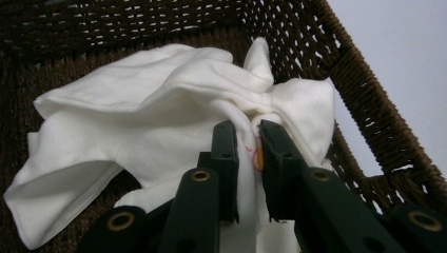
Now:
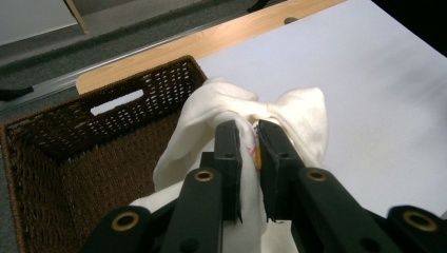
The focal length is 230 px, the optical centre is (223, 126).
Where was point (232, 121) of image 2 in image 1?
moved
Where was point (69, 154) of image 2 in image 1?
[36, 55]
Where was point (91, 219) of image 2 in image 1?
hidden
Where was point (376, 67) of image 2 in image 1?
out of view
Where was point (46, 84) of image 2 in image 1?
hidden
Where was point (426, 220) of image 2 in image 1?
on the gripper
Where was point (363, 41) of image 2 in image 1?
out of view
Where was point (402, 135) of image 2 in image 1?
out of view
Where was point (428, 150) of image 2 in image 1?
out of view
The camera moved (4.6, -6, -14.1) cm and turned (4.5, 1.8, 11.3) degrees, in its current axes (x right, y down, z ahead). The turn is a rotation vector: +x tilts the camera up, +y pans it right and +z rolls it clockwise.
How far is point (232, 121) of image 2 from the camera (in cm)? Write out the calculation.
In image 1: it moved, so can't triangulate
Depth by eye ≈ 11.0 cm
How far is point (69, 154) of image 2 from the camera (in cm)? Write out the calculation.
In image 1: (36, 55)
Lens distortion: small
Corrected for the turn = (36, 55) rotated by (-4.5, -1.8, -11.3) degrees = (18, 111)
Parallax in x = 18 − 69 = -51 px
Pixels from centre = 18 − 223 = -205 px
Depth = (focal length × move right − pixels from centre × move ahead) ÷ parallax = (230 × 4.6 − (-205) × (-14.1)) ÷ (-51) = (1058 − 2890.5) ÷ (-51) = -1832.5 ÷ (-51) = 35.9 cm
